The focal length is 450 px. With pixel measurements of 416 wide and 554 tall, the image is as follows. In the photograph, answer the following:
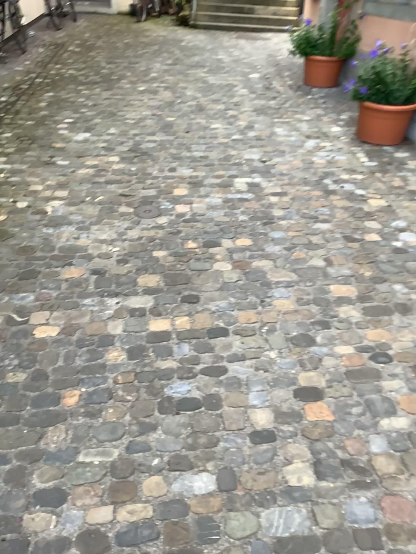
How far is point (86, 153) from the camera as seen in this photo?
3.80 meters

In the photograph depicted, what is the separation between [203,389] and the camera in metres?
1.85

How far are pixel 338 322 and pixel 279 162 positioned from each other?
1.94 metres

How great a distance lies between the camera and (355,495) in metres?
1.48

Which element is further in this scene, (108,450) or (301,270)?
(301,270)

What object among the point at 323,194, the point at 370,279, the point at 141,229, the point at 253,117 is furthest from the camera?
the point at 253,117

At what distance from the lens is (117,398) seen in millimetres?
1799

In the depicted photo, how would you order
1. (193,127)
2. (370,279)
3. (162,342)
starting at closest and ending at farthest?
(162,342) < (370,279) < (193,127)

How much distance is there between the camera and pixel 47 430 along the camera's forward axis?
5.50ft

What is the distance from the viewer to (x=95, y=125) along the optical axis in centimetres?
437

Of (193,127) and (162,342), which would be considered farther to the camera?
(193,127)

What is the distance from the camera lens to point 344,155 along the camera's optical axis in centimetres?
390

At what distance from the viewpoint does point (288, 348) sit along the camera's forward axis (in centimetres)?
203

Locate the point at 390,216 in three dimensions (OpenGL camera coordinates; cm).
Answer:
(123, 37, -304)

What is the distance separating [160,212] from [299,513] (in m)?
2.05

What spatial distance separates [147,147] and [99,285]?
6.35 ft

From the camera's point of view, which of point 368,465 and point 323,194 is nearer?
point 368,465

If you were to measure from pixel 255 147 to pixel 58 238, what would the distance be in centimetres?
203

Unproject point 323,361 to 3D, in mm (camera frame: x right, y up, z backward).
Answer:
(502, -393, -1970)

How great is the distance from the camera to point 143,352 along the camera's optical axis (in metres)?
2.00

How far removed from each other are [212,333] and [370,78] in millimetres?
3094

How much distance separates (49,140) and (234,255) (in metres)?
2.37

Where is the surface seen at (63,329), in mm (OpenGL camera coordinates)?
(-671, -270, -2109)
